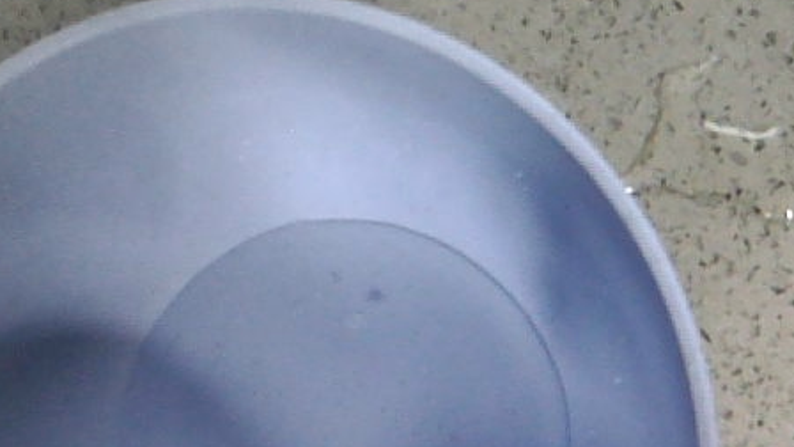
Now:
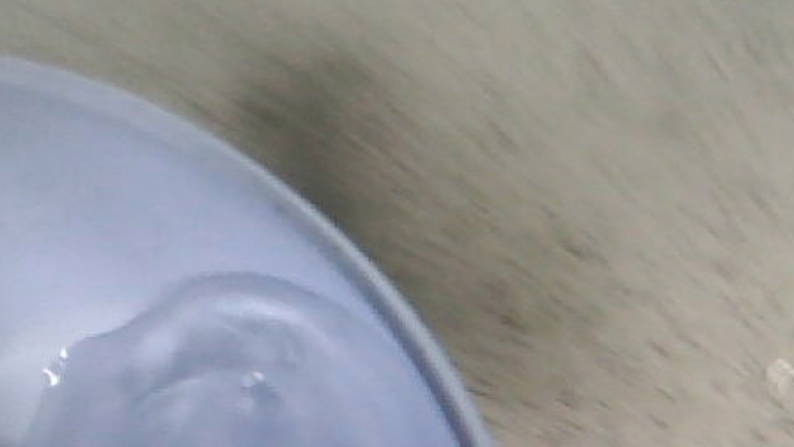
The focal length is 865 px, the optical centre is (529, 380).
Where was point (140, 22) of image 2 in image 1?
out of view
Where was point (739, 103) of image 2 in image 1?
out of view
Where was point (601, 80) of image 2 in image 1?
out of view
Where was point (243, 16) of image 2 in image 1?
out of view
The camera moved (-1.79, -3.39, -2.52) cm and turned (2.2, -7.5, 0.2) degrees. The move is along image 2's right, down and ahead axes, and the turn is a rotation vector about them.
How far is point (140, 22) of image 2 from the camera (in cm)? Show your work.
Match in image 1: out of view, so can't triangulate
Estimated depth ≈ 27.7 cm
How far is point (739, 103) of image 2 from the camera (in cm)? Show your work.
Match in image 1: out of view, so can't triangulate
Estimated depth ≈ 23.3 cm
